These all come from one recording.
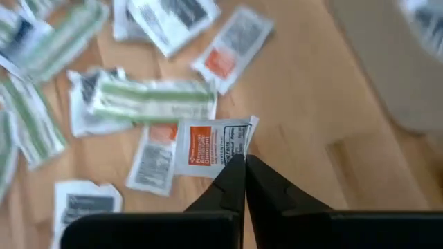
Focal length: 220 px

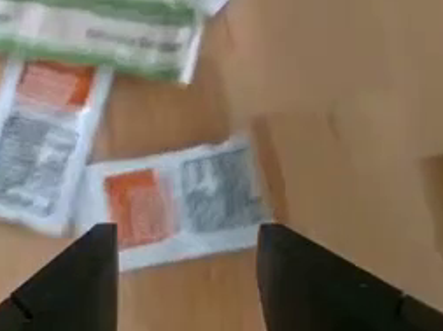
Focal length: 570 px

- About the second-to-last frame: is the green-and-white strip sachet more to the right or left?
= left
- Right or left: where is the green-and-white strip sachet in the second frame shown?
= left
